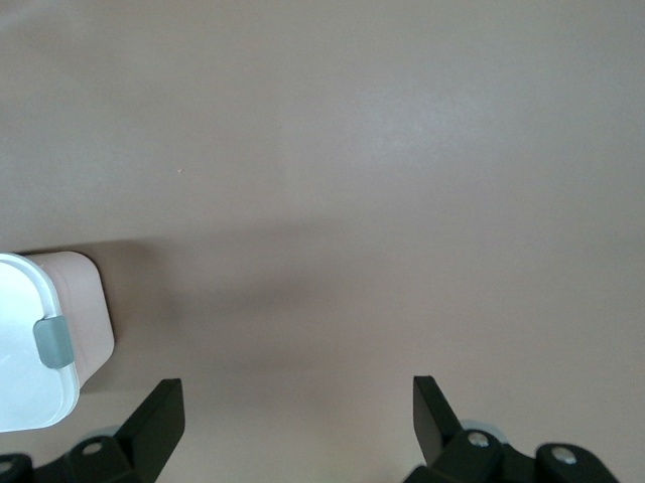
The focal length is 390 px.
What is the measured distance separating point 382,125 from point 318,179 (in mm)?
120

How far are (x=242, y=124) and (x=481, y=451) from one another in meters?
0.547

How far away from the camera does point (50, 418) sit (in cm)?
50.5

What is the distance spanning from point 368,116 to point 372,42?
0.099 metres

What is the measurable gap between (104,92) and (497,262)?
639 millimetres

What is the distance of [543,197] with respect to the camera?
563mm

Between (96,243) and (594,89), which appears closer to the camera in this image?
(594,89)

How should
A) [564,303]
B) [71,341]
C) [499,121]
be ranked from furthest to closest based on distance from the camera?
1. [564,303]
2. [499,121]
3. [71,341]

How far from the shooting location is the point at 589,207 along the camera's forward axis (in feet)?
1.844

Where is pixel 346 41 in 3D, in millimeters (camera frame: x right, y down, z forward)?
(30, -281, 539)

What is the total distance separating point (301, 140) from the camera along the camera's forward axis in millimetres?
569

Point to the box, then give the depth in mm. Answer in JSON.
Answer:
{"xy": [86, 302], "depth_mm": 560}

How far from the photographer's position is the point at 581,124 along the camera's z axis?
0.541 m

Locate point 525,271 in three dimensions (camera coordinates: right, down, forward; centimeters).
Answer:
(30.3, 4.2, 58.6)

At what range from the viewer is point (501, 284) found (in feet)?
1.941

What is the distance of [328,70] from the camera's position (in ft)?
1.799

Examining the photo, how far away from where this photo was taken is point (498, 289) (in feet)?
1.947

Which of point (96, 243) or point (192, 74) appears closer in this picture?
point (192, 74)
